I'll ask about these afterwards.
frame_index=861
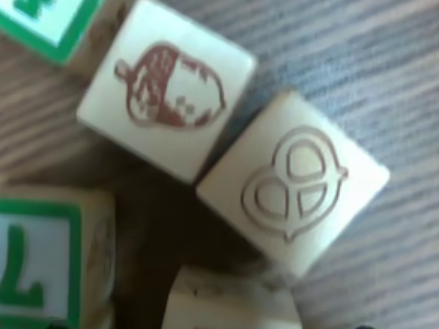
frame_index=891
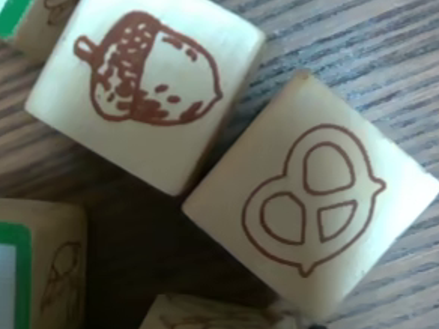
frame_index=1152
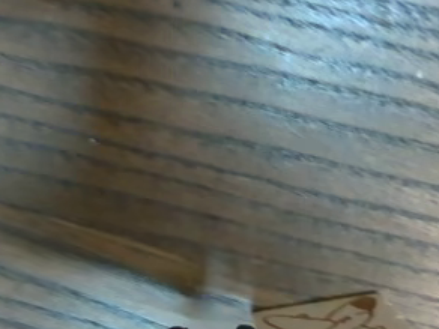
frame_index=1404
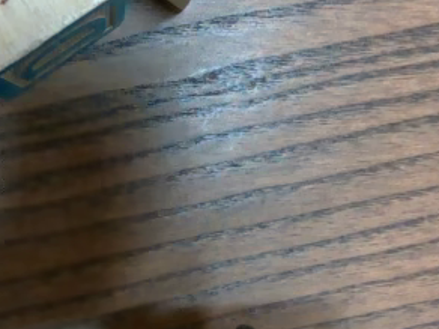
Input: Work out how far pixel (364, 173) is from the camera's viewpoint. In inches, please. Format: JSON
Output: {"answer_in": 5}
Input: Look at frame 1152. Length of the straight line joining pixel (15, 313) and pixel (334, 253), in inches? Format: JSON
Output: {"answer_in": 3}
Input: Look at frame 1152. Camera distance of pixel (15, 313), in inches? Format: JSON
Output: {"answer_in": 4}
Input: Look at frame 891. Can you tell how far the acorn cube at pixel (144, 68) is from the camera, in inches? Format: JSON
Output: {"answer_in": 3}
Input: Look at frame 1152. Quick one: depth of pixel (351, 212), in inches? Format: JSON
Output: {"answer_in": 4}
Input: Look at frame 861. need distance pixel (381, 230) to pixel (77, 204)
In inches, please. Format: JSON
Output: {"answer_in": 3}
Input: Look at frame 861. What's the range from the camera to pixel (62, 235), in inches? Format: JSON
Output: {"answer_in": 4}
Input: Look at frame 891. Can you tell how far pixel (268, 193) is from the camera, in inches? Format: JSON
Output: {"answer_in": 3}
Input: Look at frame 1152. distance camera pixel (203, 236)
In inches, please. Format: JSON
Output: {"answer_in": 4}
